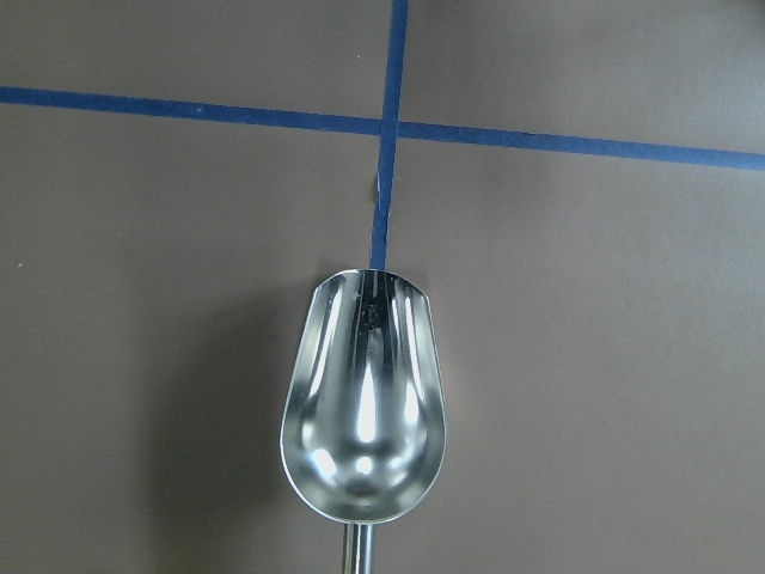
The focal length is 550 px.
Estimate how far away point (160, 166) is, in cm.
34.5
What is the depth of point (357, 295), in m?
0.344
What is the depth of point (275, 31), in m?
0.340
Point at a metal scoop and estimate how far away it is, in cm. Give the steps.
Position in the image: (362, 423)
Endpoints: (344, 521), (398, 276)
Size in the image = √((398 - 344)² + (521 - 276)²) = 251 px
Actual size ≈ 14.9 cm
Distance from the camera = focal length · actual size / size in the image = 550 · 14.9 / 251 = 32.6 cm
